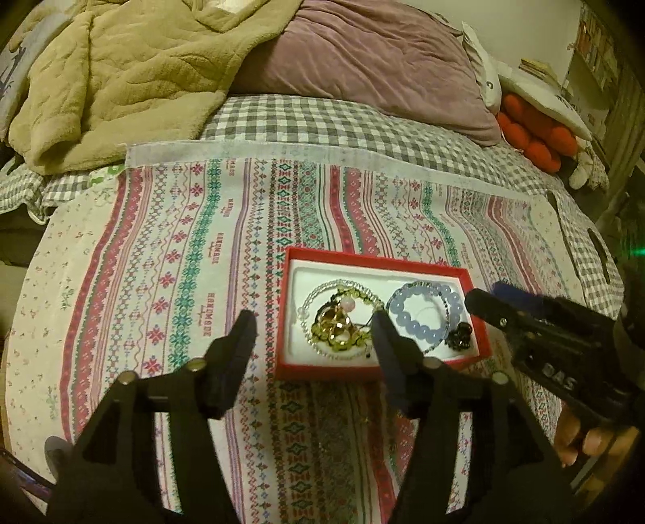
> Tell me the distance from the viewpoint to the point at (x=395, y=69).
459 millimetres
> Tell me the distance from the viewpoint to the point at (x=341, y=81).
449 millimetres
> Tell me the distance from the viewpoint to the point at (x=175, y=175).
279 millimetres
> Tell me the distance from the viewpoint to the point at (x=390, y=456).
147 millimetres
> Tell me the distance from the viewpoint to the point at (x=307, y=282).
193 millimetres
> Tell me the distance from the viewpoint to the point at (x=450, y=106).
509 millimetres
